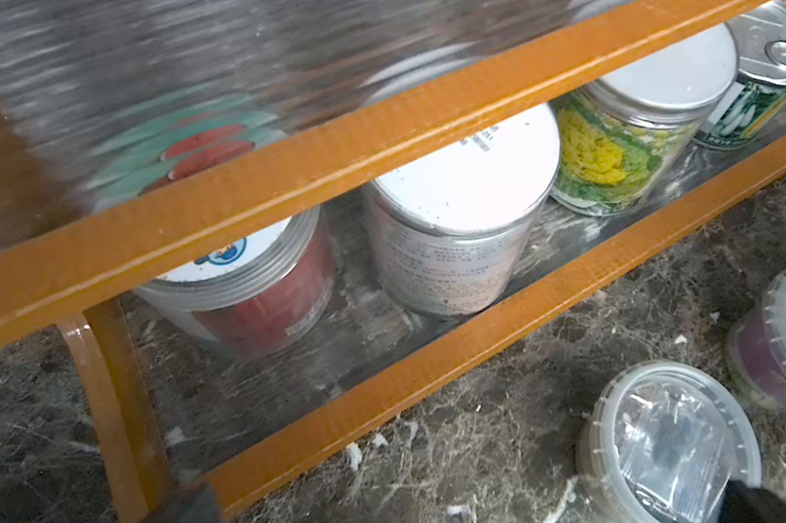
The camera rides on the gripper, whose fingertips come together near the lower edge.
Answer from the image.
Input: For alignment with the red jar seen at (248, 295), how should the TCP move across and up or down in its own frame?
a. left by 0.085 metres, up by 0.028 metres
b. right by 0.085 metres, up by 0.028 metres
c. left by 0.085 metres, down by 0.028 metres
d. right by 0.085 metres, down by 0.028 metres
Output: c
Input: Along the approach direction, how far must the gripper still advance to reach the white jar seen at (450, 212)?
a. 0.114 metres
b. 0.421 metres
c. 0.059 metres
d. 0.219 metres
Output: a
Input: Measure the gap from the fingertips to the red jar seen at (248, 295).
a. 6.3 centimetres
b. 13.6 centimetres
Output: b
